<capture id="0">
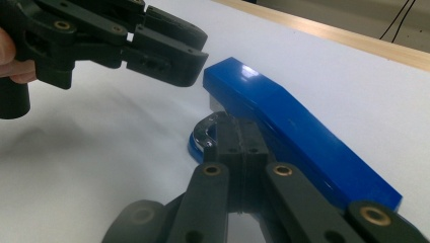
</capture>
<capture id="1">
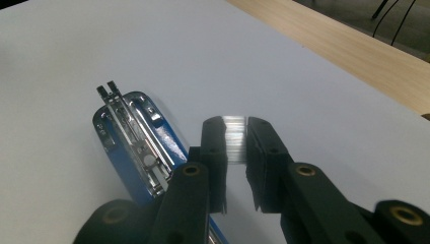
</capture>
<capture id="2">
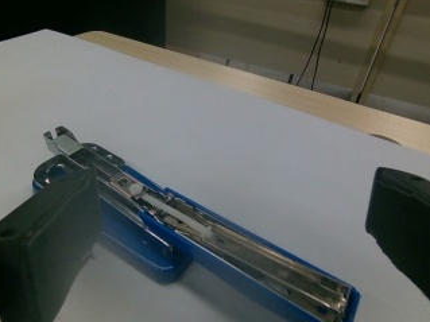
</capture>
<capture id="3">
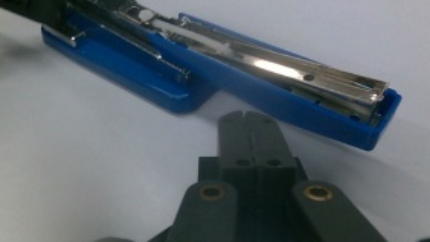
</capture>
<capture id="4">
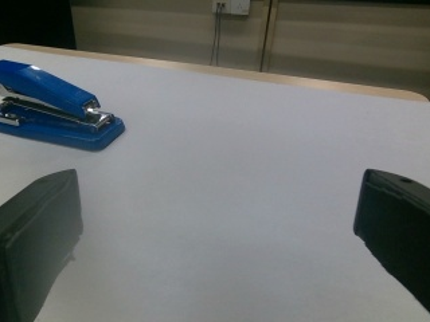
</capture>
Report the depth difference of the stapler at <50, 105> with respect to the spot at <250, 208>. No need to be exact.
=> 5 centimetres.
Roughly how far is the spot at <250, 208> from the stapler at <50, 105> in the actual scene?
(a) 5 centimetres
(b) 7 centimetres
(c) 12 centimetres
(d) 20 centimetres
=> d
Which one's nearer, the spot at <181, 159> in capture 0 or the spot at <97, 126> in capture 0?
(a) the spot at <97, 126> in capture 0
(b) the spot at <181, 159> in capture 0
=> b
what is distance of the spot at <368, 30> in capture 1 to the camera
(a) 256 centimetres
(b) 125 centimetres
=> b
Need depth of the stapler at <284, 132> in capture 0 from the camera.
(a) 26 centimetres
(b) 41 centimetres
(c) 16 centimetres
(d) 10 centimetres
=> d
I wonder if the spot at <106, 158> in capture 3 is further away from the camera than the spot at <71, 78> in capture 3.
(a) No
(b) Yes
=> a
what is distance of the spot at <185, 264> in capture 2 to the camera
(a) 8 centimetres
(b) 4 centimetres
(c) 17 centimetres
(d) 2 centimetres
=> c
